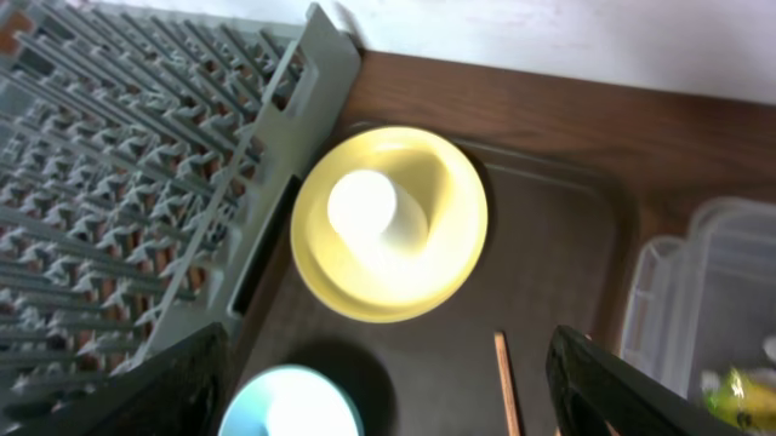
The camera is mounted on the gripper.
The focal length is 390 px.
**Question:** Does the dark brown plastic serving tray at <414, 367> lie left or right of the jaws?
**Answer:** right

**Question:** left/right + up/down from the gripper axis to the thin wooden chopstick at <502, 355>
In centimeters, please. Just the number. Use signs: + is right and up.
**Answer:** 9.2, -15.8

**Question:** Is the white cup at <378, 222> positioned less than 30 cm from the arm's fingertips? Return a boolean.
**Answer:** true

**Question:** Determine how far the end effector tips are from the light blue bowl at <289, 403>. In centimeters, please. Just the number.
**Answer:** 29.0

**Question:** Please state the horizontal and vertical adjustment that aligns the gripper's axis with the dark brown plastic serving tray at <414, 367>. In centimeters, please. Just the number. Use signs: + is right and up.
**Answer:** 2.4, -18.1

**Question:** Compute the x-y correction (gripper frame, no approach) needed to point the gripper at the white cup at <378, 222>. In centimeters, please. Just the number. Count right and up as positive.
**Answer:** -0.5, -5.4

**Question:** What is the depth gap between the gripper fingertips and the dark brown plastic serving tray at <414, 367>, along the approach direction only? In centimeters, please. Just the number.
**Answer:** 17.6

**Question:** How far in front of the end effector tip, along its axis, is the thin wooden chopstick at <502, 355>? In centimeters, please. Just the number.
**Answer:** 16.5

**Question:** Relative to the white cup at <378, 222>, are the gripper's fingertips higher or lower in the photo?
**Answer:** lower

